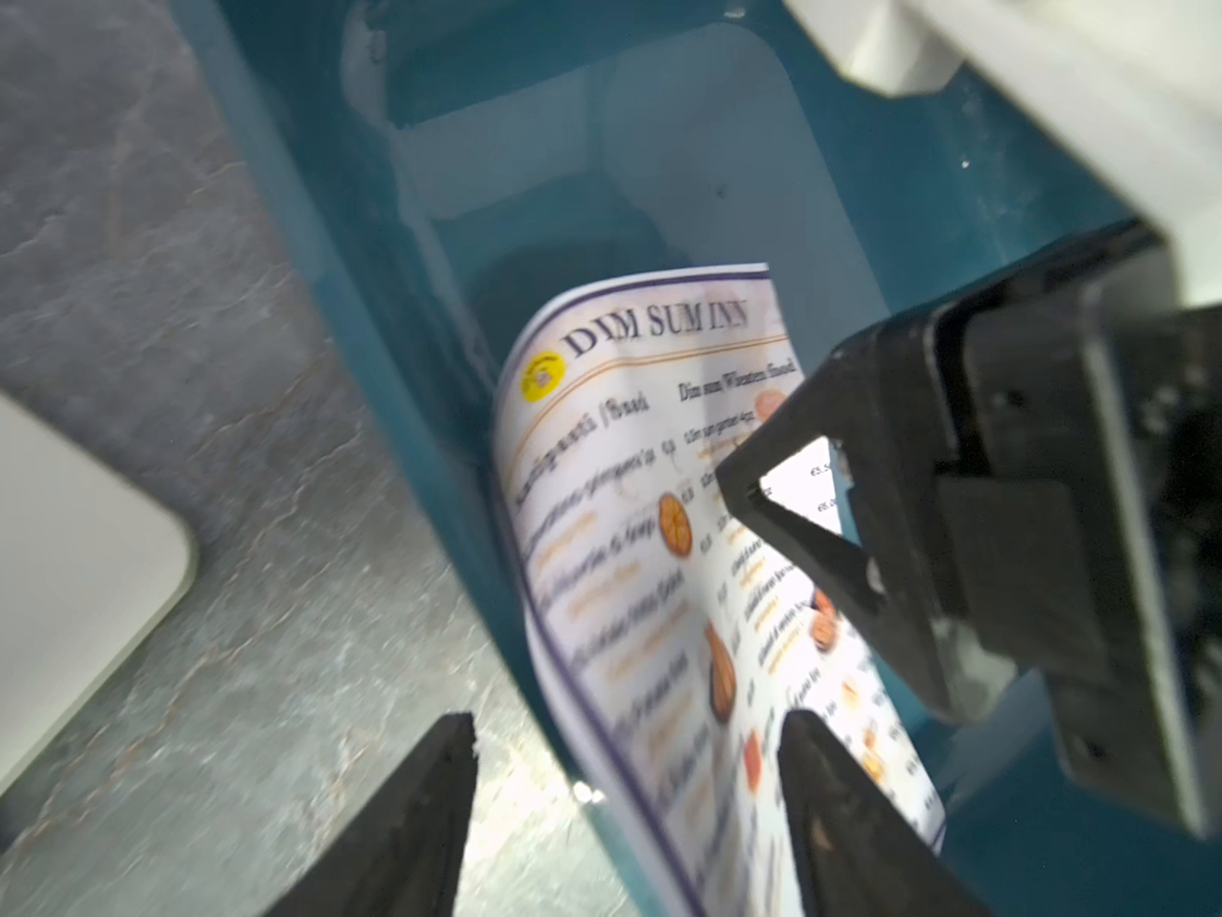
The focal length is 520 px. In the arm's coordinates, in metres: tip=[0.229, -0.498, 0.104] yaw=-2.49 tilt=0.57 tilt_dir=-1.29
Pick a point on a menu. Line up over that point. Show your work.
Menu: pixel (689, 635)
Going straight down, the gripper lands at: (562, 622)
Offset right in the image: about 0.022 m
Offset up in the image: about 0.011 m, after correcting for the viewing angle (in raw pixels, the point is below the landing spot)
Image right, in the arm's axes = (cos(yaw), sin(yaw)) = (cos(-2.49), sin(-2.49)) = (-0.795, -0.606)
Image up, in the arm's axes = (-sin(yaw), cos(yaw)) = (0.606, -0.795)
Move = offset right * image right + offset up * image up = 0.022 * (-0.795, -0.606) + 0.011 * (0.606, -0.795) = (-0.011, -0.022) m
New position = tip + move = (0.229, -0.498) + (-0.011, -0.022) = (0.218, -0.520) m
Length of the move = sqrt((-0.011)^2 + (-0.022)^2) = 0.025 m
Lined up already (within 0.02 m)? 0.025 >= 0.02, so no
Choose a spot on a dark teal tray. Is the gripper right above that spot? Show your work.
Dark teal tray: pixel (490, 154)
Going straight down, the gripper lands at: (562, 622)
Offset right in the image: about -0.025 m
Offset up in the image: about 0.146 m
Image right, in the arm's axes = (cos(yaw), sin(yaw)) = (cos(-2.49), sin(-2.49)) = (-0.795, -0.606)
Image up, in the arm's axes = (-sin(yaw), cos(yaw)) = (0.606, -0.795)
Move = offset right * image right + offset up * image up = -0.025 * (-0.795, -0.606) + 0.146 * (0.606, -0.795) = (0.108, -0.101) m
New position = tip + move = (0.229, -0.498) + (0.108, -0.101) = (0.337, -0.599) m
Length of the move = sqrt(0.108^2 + (-0.101)^2) = 0.148 m
Lined up (within 0.02 m)? 0.148 >= 0.02, so no
